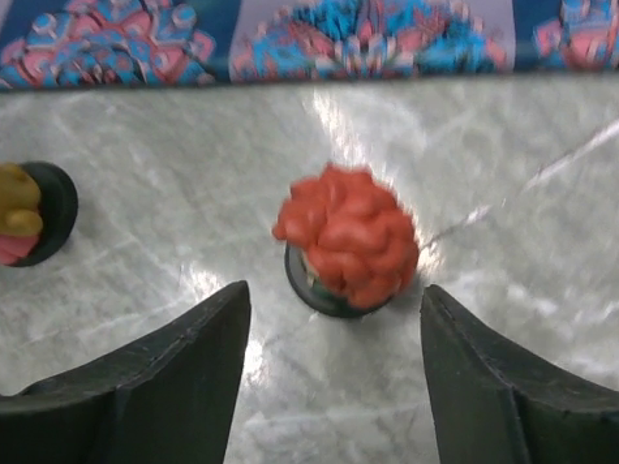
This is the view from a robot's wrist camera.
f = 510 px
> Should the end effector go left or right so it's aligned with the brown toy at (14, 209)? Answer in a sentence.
With the gripper as reference, the brown toy at (14, 209) sits to the left.
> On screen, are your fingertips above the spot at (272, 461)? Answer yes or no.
Yes.
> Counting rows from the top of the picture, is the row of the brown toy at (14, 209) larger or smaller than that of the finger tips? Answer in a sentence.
The row number is smaller for the brown toy at (14, 209).
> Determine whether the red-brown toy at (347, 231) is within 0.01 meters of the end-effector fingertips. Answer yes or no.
No
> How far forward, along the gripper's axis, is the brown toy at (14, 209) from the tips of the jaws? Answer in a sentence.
Along where the gripper points, the separation between its tips and the brown toy at (14, 209) is 0.045 meters.
